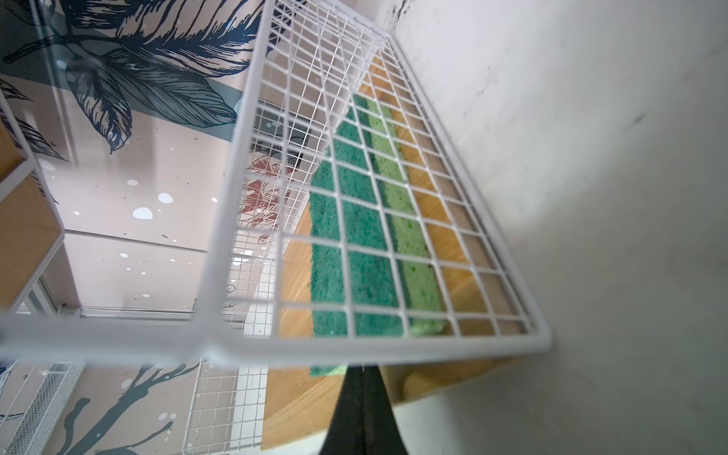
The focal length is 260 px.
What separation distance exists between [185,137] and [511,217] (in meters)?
0.484

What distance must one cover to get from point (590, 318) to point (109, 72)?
20.50 inches

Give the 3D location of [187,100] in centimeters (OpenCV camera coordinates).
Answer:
(-25.8, -16.9, 37.4)

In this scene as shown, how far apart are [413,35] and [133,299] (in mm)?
831

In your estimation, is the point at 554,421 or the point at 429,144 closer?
the point at 554,421

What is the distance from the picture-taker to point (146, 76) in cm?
34.7

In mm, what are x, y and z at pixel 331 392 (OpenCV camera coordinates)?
(-17, 85, 137)

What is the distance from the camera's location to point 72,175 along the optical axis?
1.374 ft

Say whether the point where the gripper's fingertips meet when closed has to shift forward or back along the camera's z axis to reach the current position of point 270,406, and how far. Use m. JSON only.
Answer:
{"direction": "forward", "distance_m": 0.151}

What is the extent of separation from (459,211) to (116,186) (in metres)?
0.585

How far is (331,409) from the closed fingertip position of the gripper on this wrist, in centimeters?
5.9

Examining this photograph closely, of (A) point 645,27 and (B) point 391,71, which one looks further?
(B) point 391,71

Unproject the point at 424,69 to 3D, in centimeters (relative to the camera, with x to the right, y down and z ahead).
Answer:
(3.4, -8.0, 14.2)

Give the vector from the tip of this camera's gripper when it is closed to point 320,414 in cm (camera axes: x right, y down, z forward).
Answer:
(-2.4, 5.2, 5.2)

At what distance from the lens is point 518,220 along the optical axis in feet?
0.262

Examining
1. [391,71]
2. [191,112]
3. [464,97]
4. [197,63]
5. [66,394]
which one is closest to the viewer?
[464,97]

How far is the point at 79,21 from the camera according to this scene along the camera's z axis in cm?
29.9

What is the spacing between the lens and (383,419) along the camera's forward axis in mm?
66

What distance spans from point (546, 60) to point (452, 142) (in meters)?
0.039

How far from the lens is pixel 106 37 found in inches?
12.34

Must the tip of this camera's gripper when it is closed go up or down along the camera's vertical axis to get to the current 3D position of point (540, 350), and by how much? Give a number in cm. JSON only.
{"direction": "up", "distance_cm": 2.0}

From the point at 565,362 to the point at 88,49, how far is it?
523mm

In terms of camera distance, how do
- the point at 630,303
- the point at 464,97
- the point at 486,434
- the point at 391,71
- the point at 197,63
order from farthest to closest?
1. the point at 197,63
2. the point at 391,71
3. the point at 464,97
4. the point at 486,434
5. the point at 630,303

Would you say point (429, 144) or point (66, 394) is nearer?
point (429, 144)

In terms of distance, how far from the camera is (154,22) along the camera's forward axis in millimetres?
313

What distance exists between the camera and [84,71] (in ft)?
1.090

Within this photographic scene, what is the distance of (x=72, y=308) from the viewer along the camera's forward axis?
0.606 metres
